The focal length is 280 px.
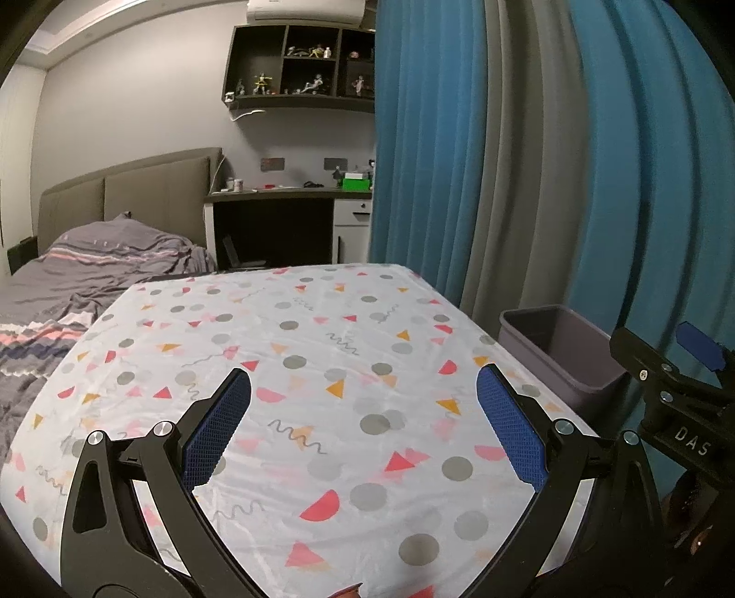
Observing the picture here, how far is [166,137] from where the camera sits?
54.98 inches

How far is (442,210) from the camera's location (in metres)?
0.844

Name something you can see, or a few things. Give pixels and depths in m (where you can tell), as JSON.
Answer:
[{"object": "patterned tablecloth", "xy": [294, 349], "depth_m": 0.403}, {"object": "bed", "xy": [82, 275]}, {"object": "desk", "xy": [285, 193], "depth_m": 1.377}]

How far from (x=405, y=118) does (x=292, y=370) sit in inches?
43.63

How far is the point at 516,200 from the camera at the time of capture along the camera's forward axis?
1.840 feet

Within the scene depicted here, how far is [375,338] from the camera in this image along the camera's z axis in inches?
17.56

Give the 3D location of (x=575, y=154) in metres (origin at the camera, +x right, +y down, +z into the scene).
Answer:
(0.438, -0.287, 0.405)

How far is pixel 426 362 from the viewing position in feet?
1.286

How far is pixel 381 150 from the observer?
4.283ft

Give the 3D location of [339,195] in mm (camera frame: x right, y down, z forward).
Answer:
(-137, -524, 1452)

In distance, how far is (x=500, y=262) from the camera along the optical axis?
2.048 ft

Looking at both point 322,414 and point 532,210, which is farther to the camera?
point 532,210

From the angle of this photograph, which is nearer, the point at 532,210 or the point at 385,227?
the point at 532,210

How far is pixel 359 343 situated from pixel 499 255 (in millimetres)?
417

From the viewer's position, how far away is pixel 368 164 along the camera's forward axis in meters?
1.941

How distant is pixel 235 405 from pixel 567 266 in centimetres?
64.7

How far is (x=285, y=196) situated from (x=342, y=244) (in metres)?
0.415

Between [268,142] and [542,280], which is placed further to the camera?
[268,142]
